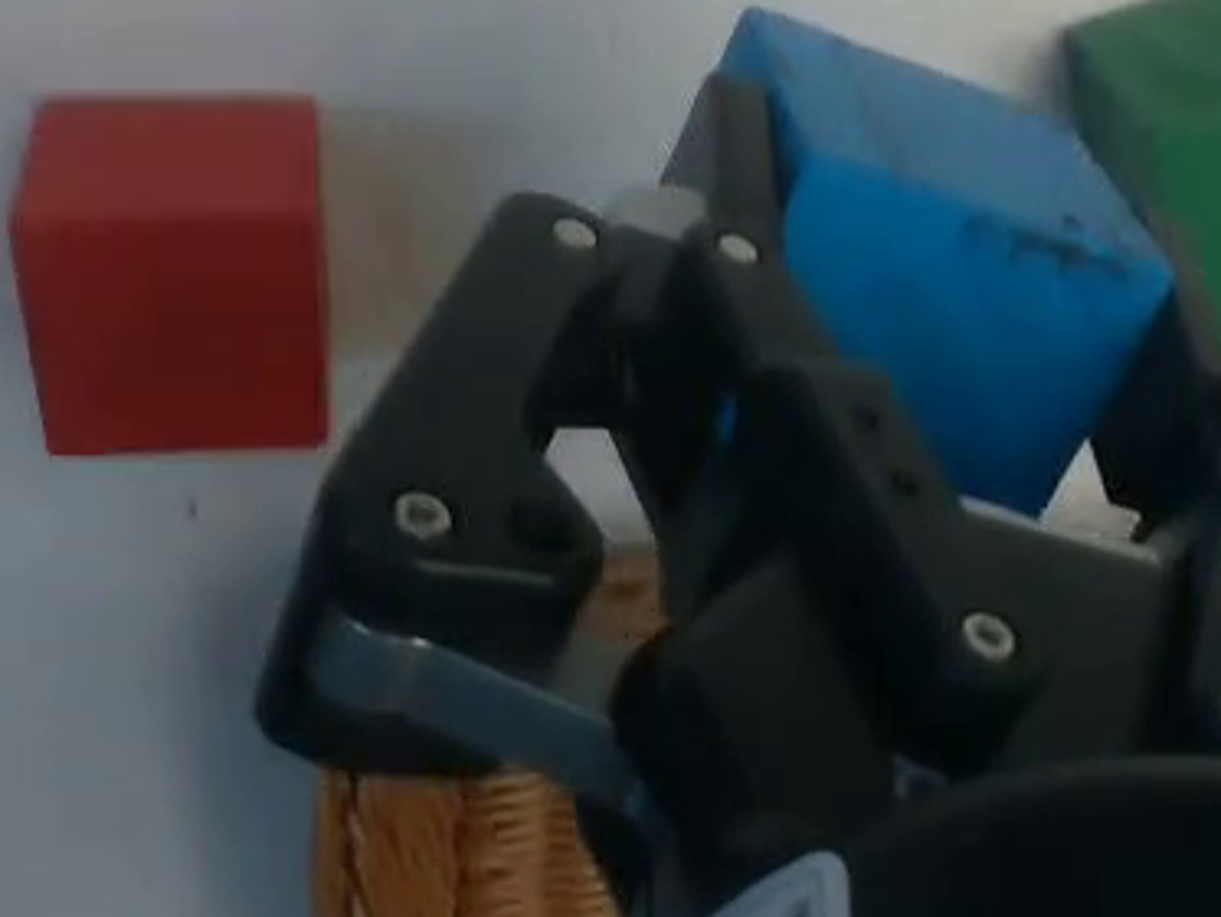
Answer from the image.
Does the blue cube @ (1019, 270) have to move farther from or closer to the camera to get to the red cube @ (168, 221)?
farther
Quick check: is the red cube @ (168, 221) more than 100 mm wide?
no
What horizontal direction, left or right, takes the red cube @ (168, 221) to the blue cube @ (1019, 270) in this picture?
right
